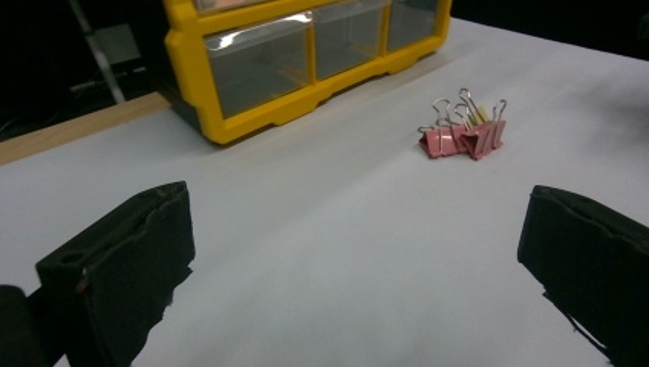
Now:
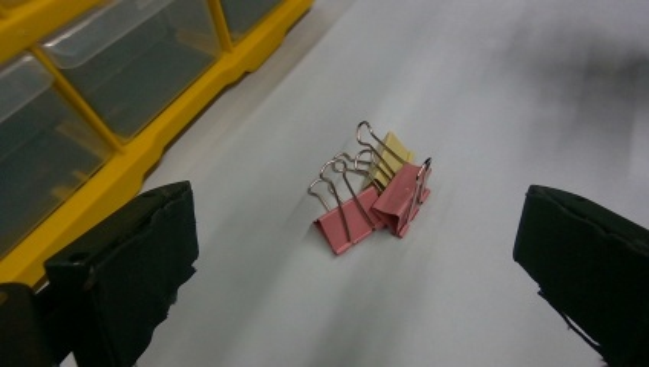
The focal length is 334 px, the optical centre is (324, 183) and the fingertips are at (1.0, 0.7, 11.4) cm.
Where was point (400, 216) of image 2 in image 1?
[480, 137]
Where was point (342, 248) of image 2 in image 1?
[436, 153]
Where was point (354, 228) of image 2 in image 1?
[446, 146]
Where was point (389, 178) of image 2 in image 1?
[475, 125]
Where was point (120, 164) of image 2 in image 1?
[310, 89]
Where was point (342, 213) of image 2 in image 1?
[440, 134]
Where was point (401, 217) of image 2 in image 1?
[480, 139]
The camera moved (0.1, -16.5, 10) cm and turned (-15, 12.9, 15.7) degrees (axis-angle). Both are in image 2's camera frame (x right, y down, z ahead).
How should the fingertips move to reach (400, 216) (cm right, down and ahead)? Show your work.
Match in image 1: (480, 137)
Lens distortion: small
Corrected for the turn = (480, 137) rotated by (15, -12.9, -15.7) degrees = (376, 18)
Disparity in y = 18 - 216 = -198 px
Pixels from centre = 18 - 183 = -165 px
Depth = (focal length * move down - pixels from centre * move ahead) / disparity = (334 * (-16.5) - (-165) * 10) / (-198) = (-5511 - (-1650)) / (-198) = -3861 / (-198) = 19.5 cm
Right of the camera = (x - centre x) * depth / focal length = (400 - 324) * 19.5 / 334 = 4.4 cm
Down from the camera = (y - centre y) * depth / focal length = (216 - 183) * 19.5 / 334 = 1.9 cm
Offset = (right, down, depth) - fingertips = (4.4, 1.9, 19.5) - (1.0, 0.7, 11.4) = (3.4, 1.2, 8.1) cm
Between the fingers? no
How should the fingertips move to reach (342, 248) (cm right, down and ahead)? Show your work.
Match in image 1: (436, 153)
Lens distortion: small
Corrected for the turn = (436, 153) rotated by (15, -12.9, -15.7) degrees = (338, 44)
Disparity in y = 44 - 248 = -204 px
Pixels from centre = 44 - 183 = -139 px
Depth = (focal length * move down - pixels from centre * move ahead) / disparity = (334 * (-16.5) - (-139) * 10) / (-204) = (-5511 - (-1390)) / (-204) = -4121 / (-204) = 20.2 cm
Right of the camera = (x - centre x) * depth / focal length = (342 - 324) * 20.2 / 334 = 1.1 cm
Down from the camera = (y - centre y) * depth / focal length = (248 - 183) * 20.2 / 334 = 3.9 cm
Offset = (right, down, depth) - fingertips = (1.1, 3.9, 20.2) - (1.0, 0.7, 11.4) = (0.1, 3.2, 8.8) cm
Between the fingers? no
